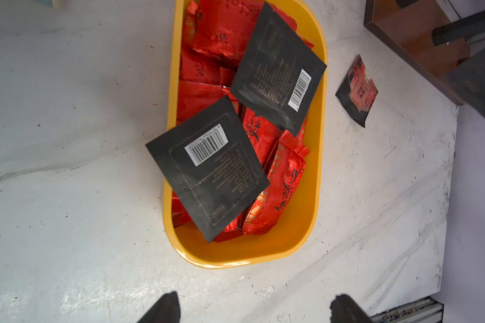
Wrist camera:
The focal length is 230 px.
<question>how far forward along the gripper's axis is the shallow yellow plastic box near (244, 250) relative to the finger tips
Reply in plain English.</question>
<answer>Looking down the gripper's axis, the fingertips are behind the shallow yellow plastic box near (244, 250) by 110mm.</answer>
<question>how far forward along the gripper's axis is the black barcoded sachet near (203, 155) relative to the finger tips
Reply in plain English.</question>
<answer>Looking down the gripper's axis, the fingertips are behind the black barcoded sachet near (203, 155) by 106mm.</answer>
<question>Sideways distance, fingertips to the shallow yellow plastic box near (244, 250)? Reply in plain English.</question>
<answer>The lateral shift required before the jaws line up with the shallow yellow plastic box near (244, 250) is 14mm left.</answer>
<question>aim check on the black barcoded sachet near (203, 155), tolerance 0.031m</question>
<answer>No.</answer>
